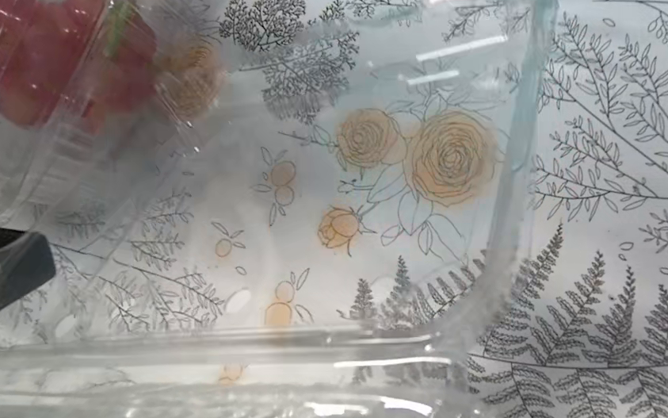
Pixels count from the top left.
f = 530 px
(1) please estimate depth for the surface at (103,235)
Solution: The surface at (103,235) sits 0.303 metres from the camera.
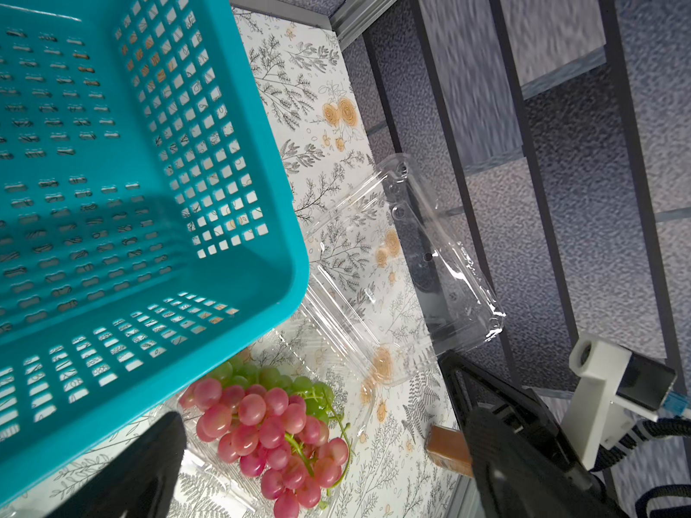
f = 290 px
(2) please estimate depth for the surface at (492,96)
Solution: The surface at (492,96) sits 0.411 metres from the camera.
